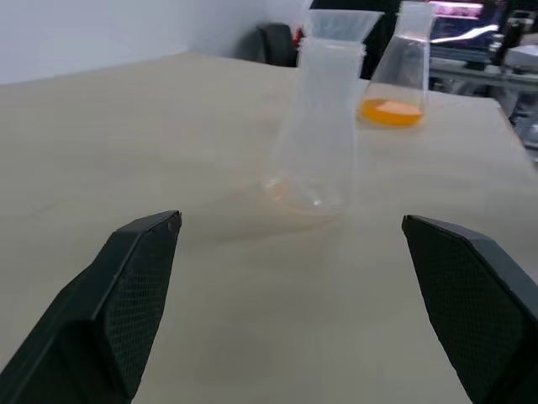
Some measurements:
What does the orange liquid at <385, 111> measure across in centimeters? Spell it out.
Three centimetres
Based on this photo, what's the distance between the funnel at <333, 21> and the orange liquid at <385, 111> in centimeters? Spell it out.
Twenty-nine centimetres
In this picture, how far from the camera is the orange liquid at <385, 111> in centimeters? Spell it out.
Forty-six centimetres
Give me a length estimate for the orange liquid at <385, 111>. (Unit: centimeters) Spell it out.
Eight centimetres
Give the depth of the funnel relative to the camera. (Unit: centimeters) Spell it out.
Twenty centimetres
